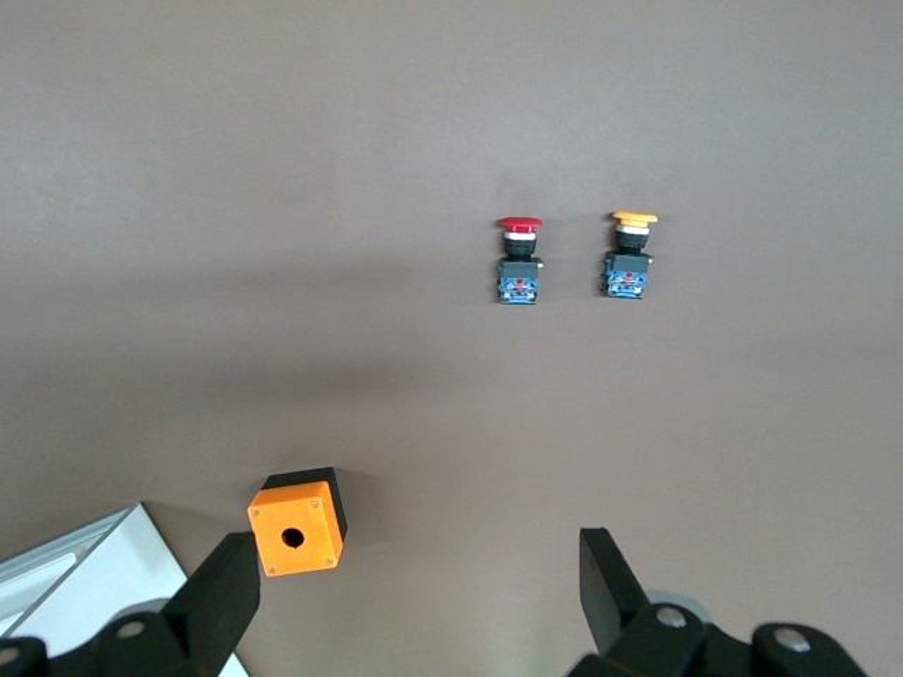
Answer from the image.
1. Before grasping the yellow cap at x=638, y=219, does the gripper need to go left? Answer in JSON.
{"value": false}
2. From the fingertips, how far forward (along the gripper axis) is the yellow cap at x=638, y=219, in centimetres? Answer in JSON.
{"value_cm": 33.4}
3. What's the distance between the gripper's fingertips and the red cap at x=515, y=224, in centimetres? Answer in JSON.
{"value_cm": 36.5}
